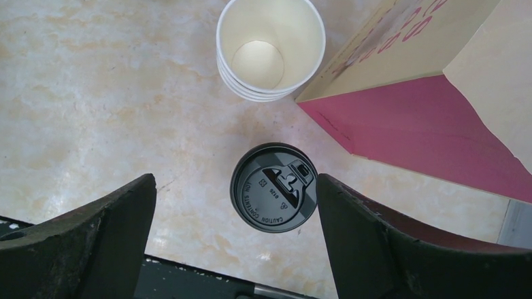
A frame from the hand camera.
Looking down the gripper's axis, the fingertips are behind the lid seen at (272, 188) by 2.6 in.
Relative to my fingers, the lid seen at (272, 188) is on my right.
